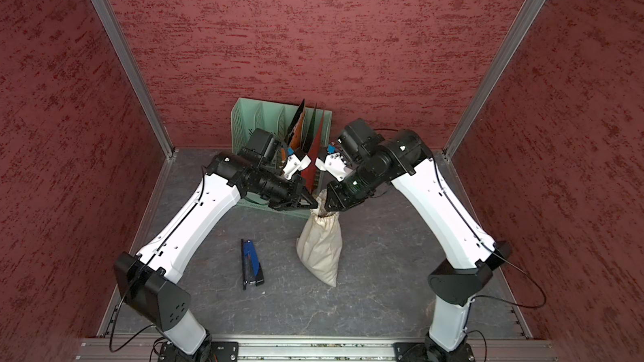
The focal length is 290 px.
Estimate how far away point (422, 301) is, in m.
0.854
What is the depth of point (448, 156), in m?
1.272
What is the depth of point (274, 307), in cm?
84.1
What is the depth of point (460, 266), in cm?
47.1
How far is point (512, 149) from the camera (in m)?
0.916
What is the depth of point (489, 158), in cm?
102.3
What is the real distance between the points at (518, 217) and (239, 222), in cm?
88.8
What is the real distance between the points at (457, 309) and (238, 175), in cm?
47.0
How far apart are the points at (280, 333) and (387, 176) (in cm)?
55.5
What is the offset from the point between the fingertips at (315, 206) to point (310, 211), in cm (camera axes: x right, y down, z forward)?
-1.3, 1.1, -1.8
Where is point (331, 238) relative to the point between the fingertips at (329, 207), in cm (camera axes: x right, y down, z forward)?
1.4, 8.6, 5.7
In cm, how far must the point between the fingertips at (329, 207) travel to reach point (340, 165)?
11.8
